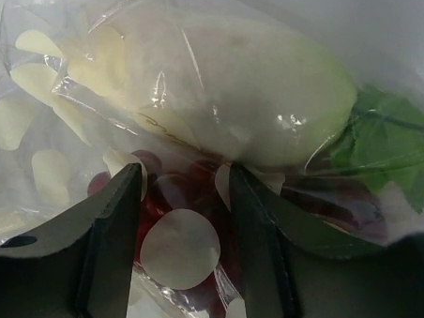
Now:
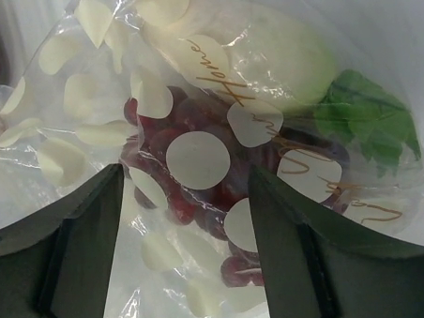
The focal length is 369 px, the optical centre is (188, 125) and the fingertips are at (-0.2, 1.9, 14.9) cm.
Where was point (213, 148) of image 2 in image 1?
[200, 231]
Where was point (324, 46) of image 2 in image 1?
[331, 61]
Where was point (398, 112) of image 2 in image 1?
out of view
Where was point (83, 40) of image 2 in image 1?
[34, 102]
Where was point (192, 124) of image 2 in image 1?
[169, 204]
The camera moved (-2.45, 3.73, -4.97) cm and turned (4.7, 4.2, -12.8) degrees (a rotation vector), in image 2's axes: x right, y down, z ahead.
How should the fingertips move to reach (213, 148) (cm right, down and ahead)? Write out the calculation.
In image 1: (200, 231)
Lens distortion: small
Corrected for the turn = (200, 231) rotated by (-4.7, -4.2, 12.8) degrees = (145, 262)
Disparity in y = 262 - 148 = 114 px
Pixels from centre = 262 - 125 = 137 px
Depth = (focal length × move down - pixels from centre × move ahead) / disparity = (369 × 3.73 - 137 × (-4.97)) / 114 = (1376.37 - (-680.89)) / 114 = 2057.26 / 114 = 18.0 cm
Right of the camera = (x - centre x) × depth / focal length = (213 - 188) × 18.0 / 369 = 1.2 cm
Down from the camera = (y - centre y) × depth / focal length = (148 - 125) × 18.0 / 369 = 1.1 cm
Offset = (right, down, depth) - fingertips = (1.2, 1.1, 18.0) - (-0.2, 1.9, 14.9) = (1.4, -0.8, 3.1) cm
Between the fingers? no
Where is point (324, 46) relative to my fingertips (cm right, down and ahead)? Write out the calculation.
In image 1: (331, 61)
Lens distortion: small
Corrected for the turn = (331, 61) rotated by (-4.7, -4.2, 12.8) degrees = (307, 122)
Disparity in y = 122 - 46 = 76 px
Pixels from centre = 122 - 125 = -3 px
Depth = (focal length × move down - pixels from centre × move ahead) / disparity = (369 × 3.73 - (-3) × (-4.97)) / 76 = (1376.37 - 14.91) / 76 = 1361.46 / 76 = 17.9 cm
Right of the camera = (x - centre x) × depth / focal length = (324 - 188) × 17.9 / 369 = 6.6 cm
Down from the camera = (y - centre y) × depth / focal length = (46 - 125) × 17.9 / 369 = -3.8 cm
Offset = (right, down, depth) - fingertips = (6.6, -3.8, 17.9) - (-0.2, 1.9, 14.9) = (6.8, -5.7, 3.0) cm
Between the fingers? no
